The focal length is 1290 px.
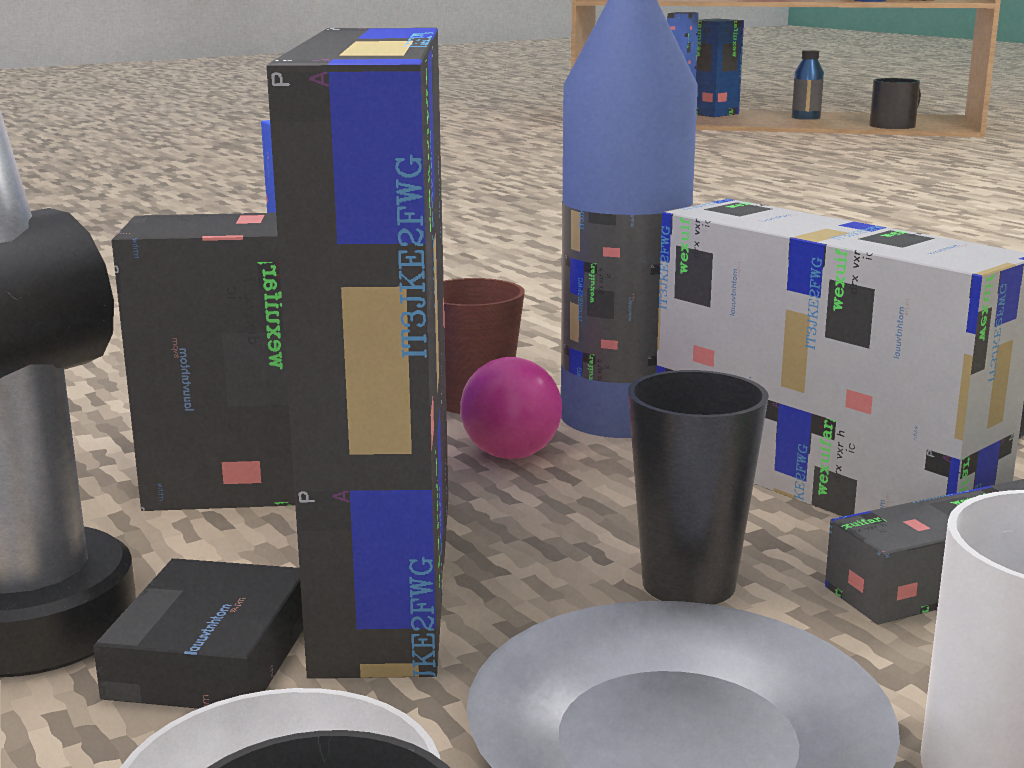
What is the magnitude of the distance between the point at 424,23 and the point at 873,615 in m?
3.57

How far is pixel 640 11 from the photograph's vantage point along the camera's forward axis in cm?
81.2

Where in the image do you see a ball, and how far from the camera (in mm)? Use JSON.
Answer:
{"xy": [511, 407], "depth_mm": 808}

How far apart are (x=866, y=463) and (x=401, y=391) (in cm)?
31.6

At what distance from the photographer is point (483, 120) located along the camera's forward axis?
93.71 inches

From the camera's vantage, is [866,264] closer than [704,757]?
No

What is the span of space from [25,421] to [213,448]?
18.5 cm

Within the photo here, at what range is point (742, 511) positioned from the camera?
648 millimetres

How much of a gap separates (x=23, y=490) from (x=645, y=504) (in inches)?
11.77

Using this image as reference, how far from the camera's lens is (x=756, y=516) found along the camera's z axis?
76.2 centimetres

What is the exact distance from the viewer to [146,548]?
0.72 m

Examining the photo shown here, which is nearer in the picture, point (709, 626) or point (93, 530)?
point (709, 626)

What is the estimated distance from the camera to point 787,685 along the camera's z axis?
1.886ft

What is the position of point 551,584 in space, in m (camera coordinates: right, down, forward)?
(0.021, 0.107, 0.683)

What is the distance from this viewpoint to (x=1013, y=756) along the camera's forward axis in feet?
1.58

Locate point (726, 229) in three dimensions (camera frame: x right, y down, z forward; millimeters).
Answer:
(129, -93, 776)

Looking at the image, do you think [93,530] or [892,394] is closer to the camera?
[93,530]

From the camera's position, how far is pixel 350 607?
585 millimetres
